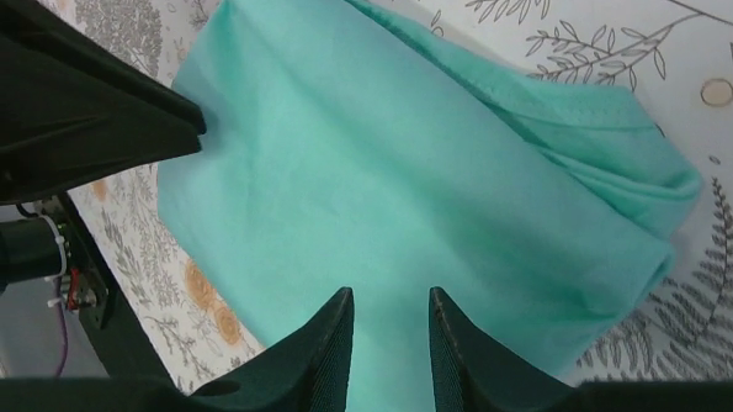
(1) how much to nudge the hand left or right for the teal cloth at pixel (378,160)
In meters, please. Answer in JSON. Positive means left.
Solution: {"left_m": 0.005}
(2) How far left or right should I steer the arm to line up with the floral cloth at pixel (667,16)? In meters, please. Answer in JSON. Count left as positive.
Solution: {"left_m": -0.085}
(3) Along the gripper's pointing direction, would the teal cloth at pixel (378,160) lie beyond a 0.043 m advance? Answer in JSON.
Solution: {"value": true}
